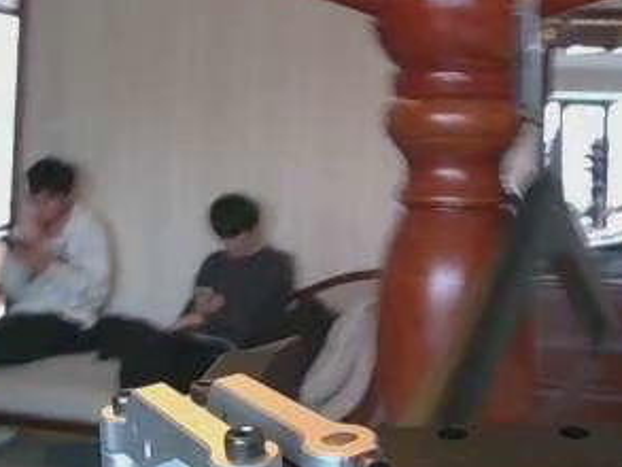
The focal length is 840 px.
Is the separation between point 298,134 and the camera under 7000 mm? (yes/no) yes
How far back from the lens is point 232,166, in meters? ~3.780 m
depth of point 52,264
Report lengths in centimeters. ~379.5 cm
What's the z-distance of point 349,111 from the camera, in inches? ~141.0 in
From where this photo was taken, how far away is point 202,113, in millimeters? ~3807 mm
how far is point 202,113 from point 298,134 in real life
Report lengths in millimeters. ~456 mm
